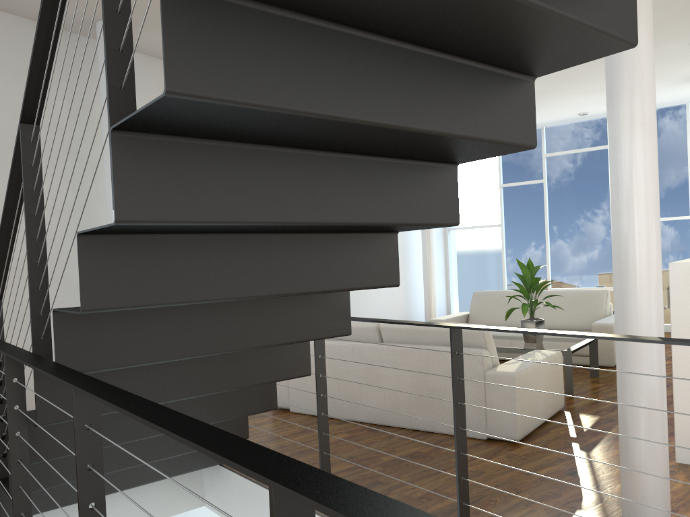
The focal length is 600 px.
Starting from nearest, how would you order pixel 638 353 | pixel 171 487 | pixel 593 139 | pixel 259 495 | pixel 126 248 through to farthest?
1. pixel 126 248
2. pixel 638 353
3. pixel 259 495
4. pixel 171 487
5. pixel 593 139

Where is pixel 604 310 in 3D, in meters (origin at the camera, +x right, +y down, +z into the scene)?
(2.23, 0.31, 5.12)

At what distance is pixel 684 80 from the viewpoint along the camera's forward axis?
538cm

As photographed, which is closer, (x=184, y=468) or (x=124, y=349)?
(x=124, y=349)

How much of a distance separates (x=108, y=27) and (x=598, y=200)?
6.67 metres

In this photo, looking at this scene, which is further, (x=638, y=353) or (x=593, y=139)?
(x=593, y=139)

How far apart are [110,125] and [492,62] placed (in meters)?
0.80

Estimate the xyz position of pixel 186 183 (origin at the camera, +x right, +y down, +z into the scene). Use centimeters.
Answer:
(-30, -17, 113)

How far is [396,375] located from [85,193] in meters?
2.23

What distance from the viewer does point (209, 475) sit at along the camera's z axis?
2919 mm

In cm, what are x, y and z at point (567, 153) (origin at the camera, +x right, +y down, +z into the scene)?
(260, -141, 698)

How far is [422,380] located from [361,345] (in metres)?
0.41

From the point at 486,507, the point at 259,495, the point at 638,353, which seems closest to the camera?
the point at 638,353

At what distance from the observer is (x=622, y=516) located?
2022 mm

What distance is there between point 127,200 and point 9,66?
2946mm

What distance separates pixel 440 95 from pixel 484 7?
0.23 m

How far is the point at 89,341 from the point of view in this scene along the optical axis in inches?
58.4

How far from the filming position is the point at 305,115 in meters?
1.01

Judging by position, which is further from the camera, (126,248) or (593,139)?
(593,139)

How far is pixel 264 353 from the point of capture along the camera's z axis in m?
2.08

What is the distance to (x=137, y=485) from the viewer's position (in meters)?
2.53

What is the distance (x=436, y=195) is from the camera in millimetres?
1569

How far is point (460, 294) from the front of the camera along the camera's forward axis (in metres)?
7.83
